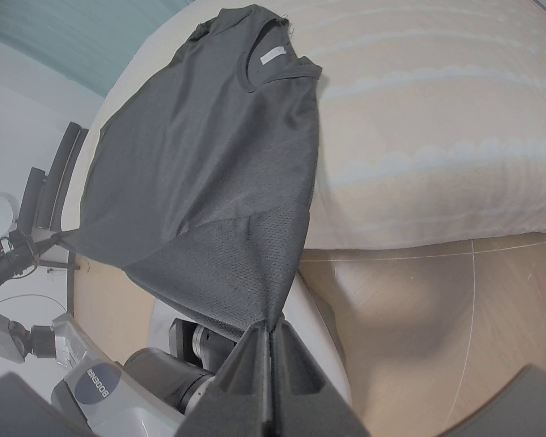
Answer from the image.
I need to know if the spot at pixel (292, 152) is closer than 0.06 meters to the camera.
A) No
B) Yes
A
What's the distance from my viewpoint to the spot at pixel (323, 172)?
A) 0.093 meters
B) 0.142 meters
B
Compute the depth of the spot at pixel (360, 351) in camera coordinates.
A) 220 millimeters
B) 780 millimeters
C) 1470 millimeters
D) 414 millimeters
D
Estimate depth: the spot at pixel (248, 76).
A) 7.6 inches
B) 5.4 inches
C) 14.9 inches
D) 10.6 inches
A
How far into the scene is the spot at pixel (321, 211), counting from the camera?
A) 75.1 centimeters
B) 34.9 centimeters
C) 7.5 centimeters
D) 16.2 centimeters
D
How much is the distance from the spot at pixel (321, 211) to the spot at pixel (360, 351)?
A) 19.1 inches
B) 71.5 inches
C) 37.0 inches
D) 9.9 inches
A
